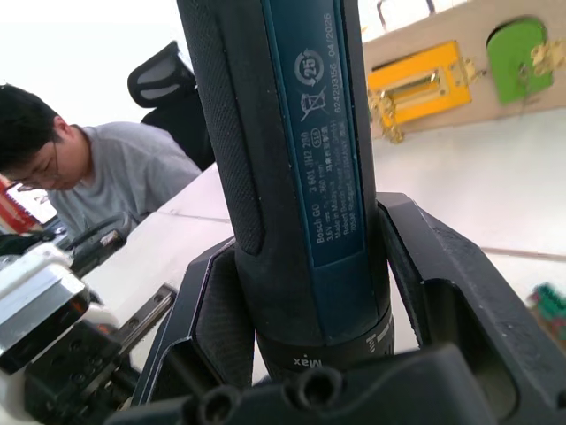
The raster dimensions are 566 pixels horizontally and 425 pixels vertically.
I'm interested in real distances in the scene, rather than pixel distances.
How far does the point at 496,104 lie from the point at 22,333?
0.41 m

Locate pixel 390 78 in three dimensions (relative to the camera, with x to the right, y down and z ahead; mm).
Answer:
(113, -139, 364)

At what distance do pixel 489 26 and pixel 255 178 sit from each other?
1.084ft

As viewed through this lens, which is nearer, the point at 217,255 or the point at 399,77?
the point at 217,255

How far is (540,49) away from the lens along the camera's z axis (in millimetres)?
288

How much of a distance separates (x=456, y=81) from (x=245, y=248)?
352 mm

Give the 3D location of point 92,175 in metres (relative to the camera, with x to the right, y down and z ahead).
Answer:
(-0.496, -0.089, 0.893)

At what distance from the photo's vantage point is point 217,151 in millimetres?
67

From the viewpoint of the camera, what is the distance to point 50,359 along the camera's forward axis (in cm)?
14.3

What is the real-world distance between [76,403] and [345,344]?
12.5 centimetres

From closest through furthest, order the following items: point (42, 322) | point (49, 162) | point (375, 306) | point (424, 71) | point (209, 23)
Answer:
point (209, 23) < point (375, 306) < point (42, 322) < point (424, 71) < point (49, 162)

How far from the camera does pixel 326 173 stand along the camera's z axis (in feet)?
0.21

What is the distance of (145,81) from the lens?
1065 mm

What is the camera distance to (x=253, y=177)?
64 millimetres

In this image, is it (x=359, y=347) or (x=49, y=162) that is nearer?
(x=359, y=347)

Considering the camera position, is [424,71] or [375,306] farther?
[424,71]

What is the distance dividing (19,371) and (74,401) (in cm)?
2.7

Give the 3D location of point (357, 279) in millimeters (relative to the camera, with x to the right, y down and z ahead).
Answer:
(16, 15, 74)

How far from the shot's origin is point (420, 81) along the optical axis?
35.7 centimetres

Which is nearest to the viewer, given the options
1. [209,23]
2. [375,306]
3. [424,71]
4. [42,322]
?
[209,23]

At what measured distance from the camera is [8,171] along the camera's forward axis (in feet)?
2.55

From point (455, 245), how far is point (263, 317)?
0.142 feet

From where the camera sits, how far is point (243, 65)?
0.06 m
